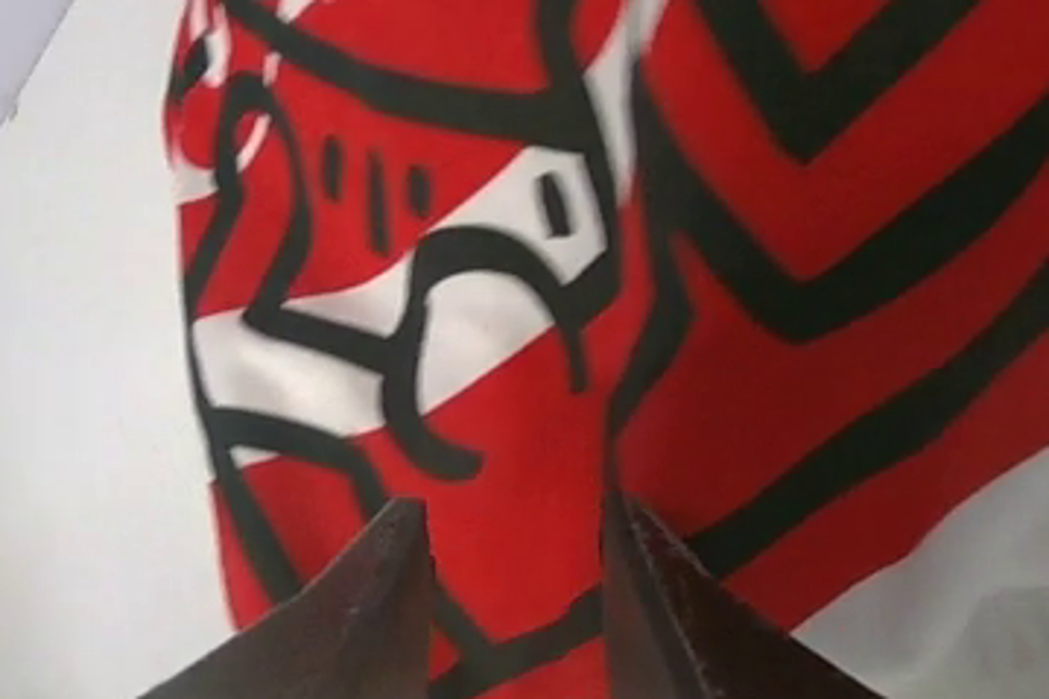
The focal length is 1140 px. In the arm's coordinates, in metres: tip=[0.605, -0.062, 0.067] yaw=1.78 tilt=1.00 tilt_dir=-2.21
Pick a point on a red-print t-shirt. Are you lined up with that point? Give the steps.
Red-print t-shirt: pixel (992, 21)
Spot straight below the gripper: (623, 485)
Offset right in the image ≈ 0.052 m
Offset up in the image ≈ 0.060 m
Image right, in the arm's axes = (cos(yaw), sin(yaw)) = (cos(1.78), sin(1.78)) = (-0.208, 0.978)
Image up, in the arm's axes = (-sin(yaw), cos(yaw)) = (-0.978, -0.208)
Move = offset right × image right + offset up × image up = 0.052 × (-0.208, 0.978) + 0.060 × (-0.978, -0.208) = (-0.069, 0.038) m
Goal = tip + move = (0.605, -0.062) + (-0.069, 0.038) = (0.536, -0.024) m
Distance to move = √((-0.069)² + 0.038²) = 0.079 m
Lined up (within 0.02 m)? 0.079 ≥ 0.02, so no
